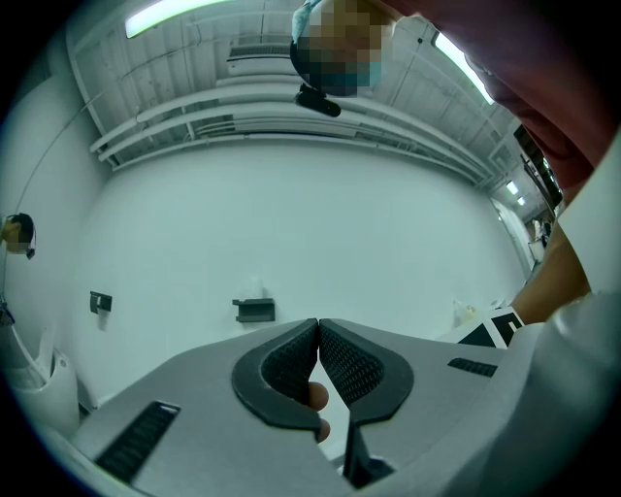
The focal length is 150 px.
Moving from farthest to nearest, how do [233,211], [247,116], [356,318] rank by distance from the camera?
[247,116], [233,211], [356,318]

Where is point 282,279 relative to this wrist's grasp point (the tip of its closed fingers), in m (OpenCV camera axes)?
(-0.168, 0.103, 0.586)

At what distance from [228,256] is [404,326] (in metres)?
1.012

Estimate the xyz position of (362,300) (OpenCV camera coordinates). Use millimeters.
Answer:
(240, 275, 710)

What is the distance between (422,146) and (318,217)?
175.0 cm

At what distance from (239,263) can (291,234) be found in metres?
0.320

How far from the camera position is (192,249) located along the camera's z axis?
0.666 meters

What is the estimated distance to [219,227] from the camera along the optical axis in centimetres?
75.4

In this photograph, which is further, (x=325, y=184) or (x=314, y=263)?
(x=325, y=184)

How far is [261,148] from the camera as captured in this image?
1150 millimetres

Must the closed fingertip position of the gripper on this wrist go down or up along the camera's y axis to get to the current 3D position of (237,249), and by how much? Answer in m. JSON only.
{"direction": "up", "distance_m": 0.038}

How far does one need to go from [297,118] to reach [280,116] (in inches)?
5.96

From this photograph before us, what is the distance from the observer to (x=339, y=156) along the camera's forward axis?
4.139 feet

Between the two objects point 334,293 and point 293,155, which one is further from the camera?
point 293,155

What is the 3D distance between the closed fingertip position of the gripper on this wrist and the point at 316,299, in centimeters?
60.1

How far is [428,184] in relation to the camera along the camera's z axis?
4.595ft

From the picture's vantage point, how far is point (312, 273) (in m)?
0.733

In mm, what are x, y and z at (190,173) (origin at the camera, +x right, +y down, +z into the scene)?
(-1018, -603, 904)

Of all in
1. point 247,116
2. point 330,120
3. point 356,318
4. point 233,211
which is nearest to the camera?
point 356,318

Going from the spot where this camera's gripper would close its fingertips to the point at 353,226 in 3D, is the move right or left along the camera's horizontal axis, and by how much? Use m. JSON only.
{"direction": "right", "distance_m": 0.234}

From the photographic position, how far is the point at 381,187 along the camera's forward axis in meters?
1.158

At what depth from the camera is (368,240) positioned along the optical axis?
34.78 inches

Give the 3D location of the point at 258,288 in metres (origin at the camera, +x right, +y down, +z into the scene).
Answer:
(-0.241, 0.176, 0.582)

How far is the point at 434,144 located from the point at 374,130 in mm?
811

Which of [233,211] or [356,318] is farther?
[233,211]

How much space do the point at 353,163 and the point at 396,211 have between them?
1.995 feet

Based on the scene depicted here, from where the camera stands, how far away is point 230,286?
63.2 centimetres
